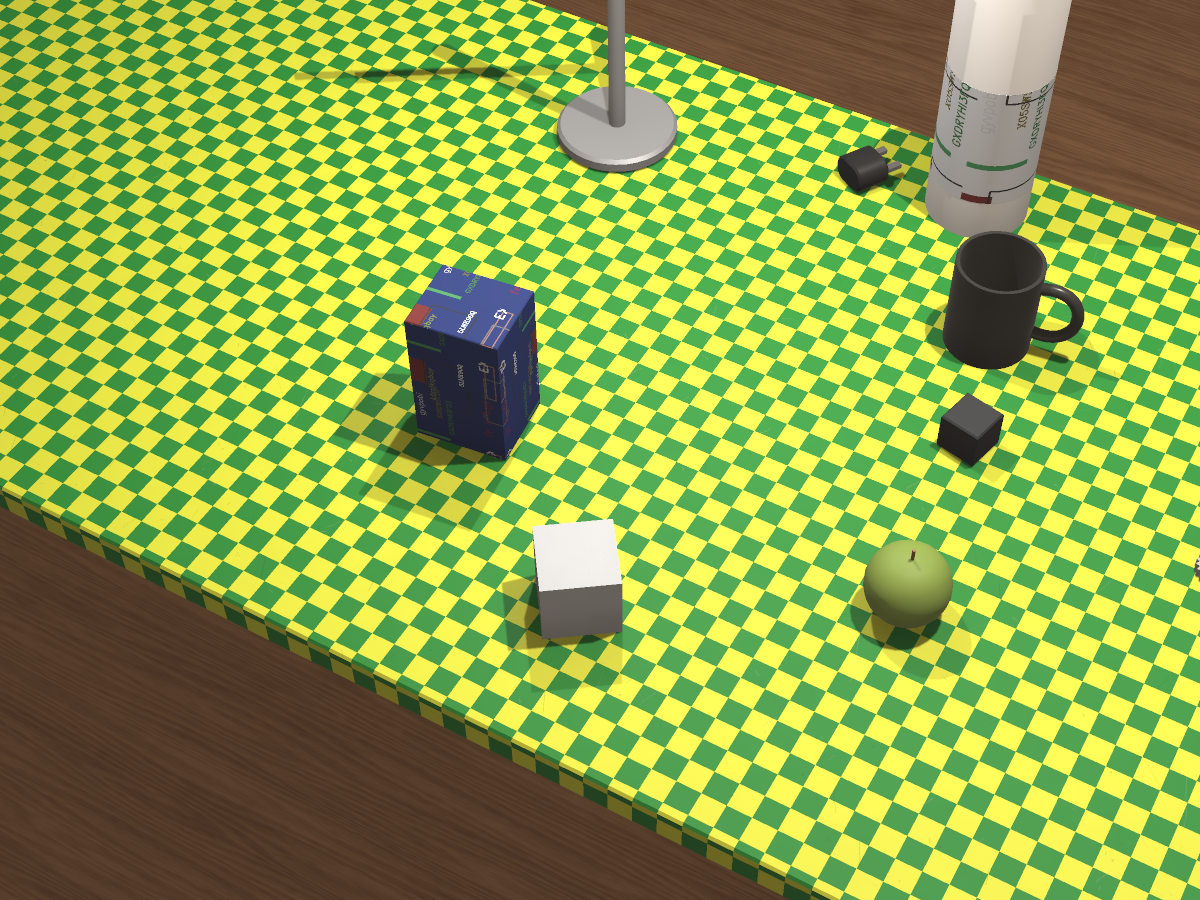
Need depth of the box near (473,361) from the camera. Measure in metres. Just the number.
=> 1.41
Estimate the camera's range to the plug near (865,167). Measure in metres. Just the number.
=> 1.66
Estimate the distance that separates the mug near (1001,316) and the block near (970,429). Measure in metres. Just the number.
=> 0.10
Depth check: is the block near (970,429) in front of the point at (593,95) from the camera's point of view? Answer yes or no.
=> yes
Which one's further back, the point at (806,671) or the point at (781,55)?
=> point at (781,55)
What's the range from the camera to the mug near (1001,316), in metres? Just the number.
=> 1.50
